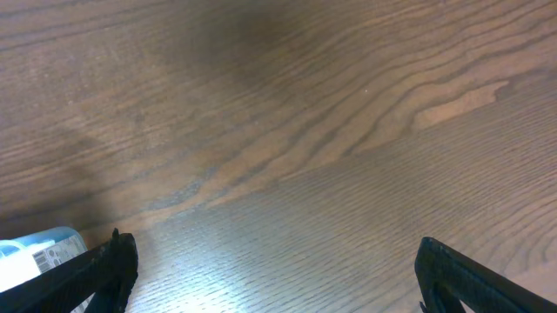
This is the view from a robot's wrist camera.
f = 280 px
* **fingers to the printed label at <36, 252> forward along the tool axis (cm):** 8
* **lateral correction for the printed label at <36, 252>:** left
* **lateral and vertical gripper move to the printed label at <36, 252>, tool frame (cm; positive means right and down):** (-18, 8)
